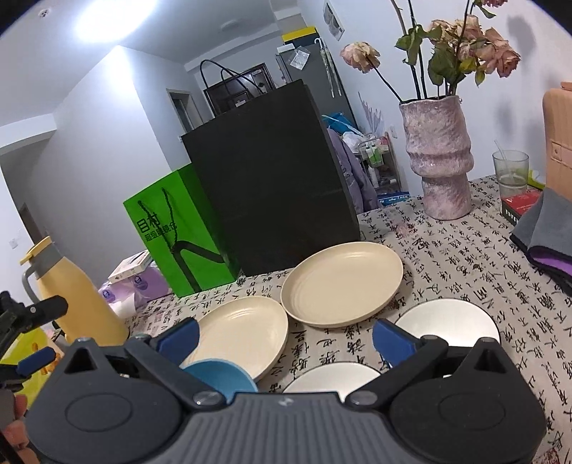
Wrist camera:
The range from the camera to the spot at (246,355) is 37.7 cm.
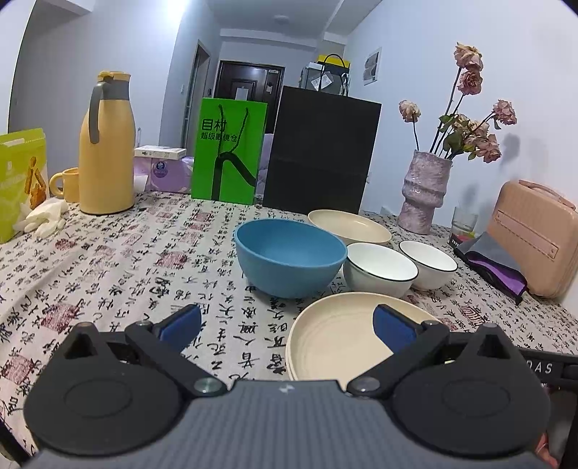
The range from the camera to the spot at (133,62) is 211.8 cm.
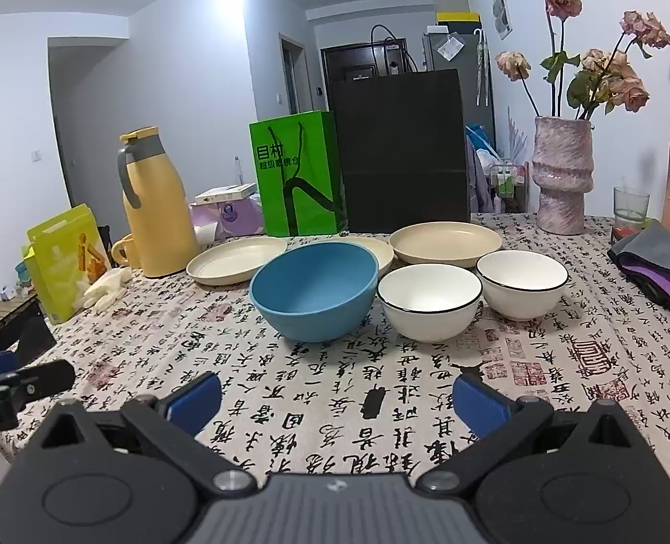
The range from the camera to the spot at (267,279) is 43.9 cm.
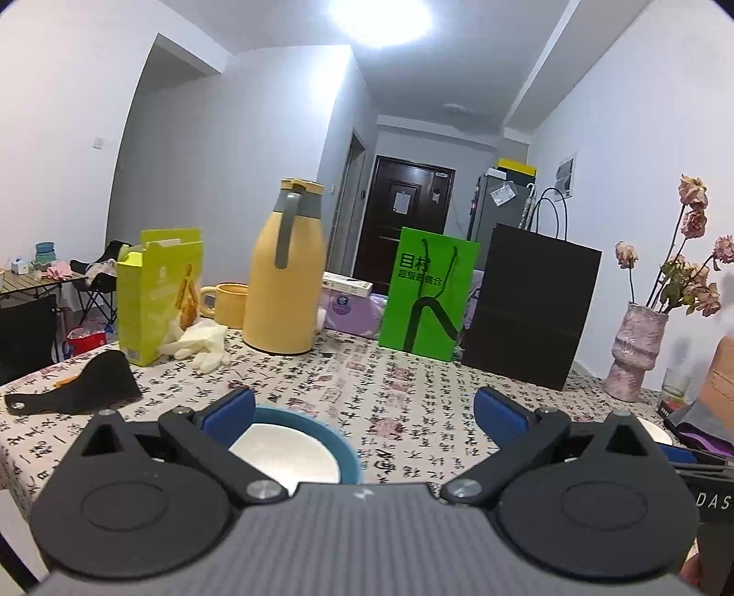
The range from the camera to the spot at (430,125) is 442.3 cm.
